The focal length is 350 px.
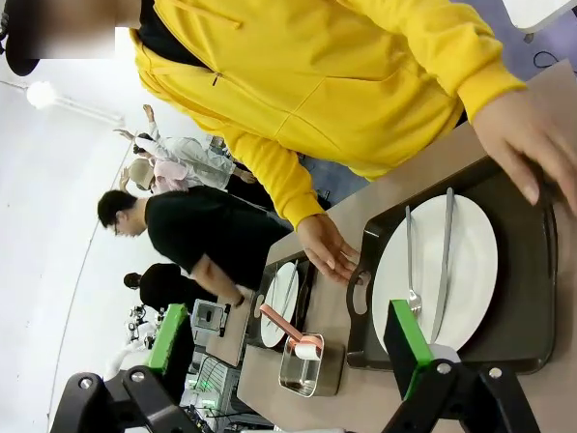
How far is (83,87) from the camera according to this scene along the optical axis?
3759 mm

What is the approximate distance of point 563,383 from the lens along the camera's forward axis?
0.242m

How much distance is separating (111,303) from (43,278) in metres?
0.955

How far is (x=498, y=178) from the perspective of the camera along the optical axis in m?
0.432

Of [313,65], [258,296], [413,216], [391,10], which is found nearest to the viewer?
[391,10]

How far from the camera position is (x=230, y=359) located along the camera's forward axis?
2025mm

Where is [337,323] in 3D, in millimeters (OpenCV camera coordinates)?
(102, 222, 703)

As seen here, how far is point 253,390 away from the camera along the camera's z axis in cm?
98.5

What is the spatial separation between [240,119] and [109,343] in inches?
171.37

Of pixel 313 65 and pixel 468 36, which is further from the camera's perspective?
pixel 313 65

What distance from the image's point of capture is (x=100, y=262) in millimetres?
3995

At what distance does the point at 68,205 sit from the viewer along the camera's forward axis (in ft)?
12.610

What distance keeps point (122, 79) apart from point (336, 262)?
4115 mm

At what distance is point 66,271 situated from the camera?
3.748 meters

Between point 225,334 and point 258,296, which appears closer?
point 258,296

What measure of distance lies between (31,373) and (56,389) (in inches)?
15.47

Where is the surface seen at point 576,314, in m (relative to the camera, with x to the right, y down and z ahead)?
(0.295, 0.100, 0.261)

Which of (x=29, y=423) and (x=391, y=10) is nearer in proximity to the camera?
(x=391, y=10)

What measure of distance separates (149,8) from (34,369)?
4755 mm

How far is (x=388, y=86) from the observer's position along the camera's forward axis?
540mm

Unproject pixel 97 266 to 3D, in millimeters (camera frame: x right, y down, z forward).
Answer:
(-2434, 627, 3970)

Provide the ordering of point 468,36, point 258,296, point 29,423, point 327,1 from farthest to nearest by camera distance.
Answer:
1. point 29,423
2. point 258,296
3. point 327,1
4. point 468,36

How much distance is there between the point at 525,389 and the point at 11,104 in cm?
534.3
